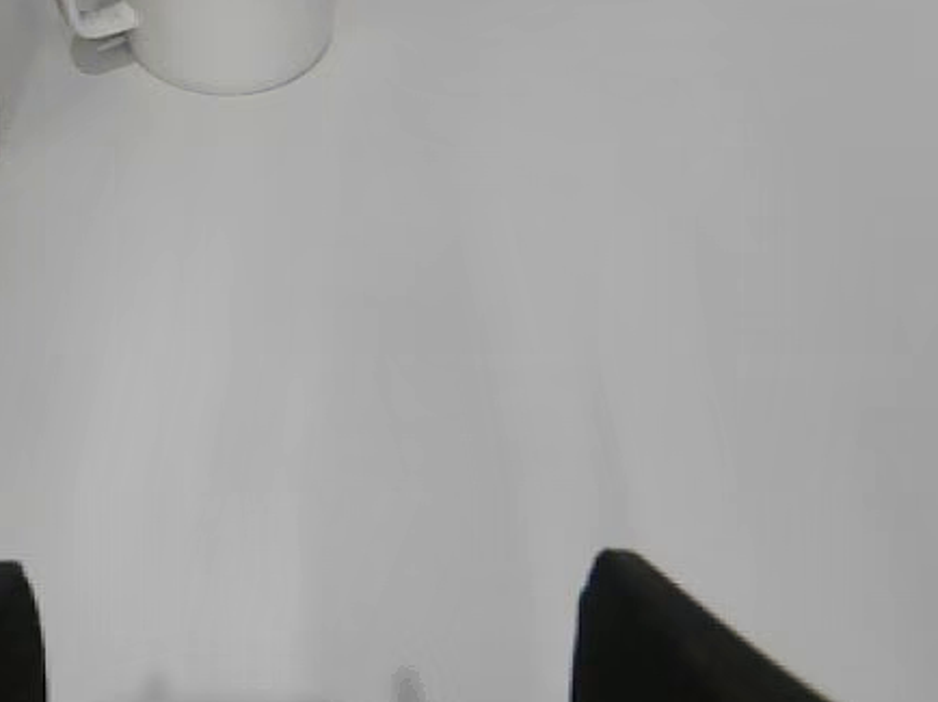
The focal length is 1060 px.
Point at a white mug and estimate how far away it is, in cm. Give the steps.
Position in the image: (223, 16)
Endpoints: (65, 17), (333, 17)
Apparent span = 333 - 65 = 268 px
Actual span: about 10.6 cm
Distance = focal length * actual span / apparent span = 1060 * 10.6 / 268 = 41.9 cm
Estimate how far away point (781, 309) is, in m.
0.359
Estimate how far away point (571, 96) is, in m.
0.424
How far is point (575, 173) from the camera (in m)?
0.397
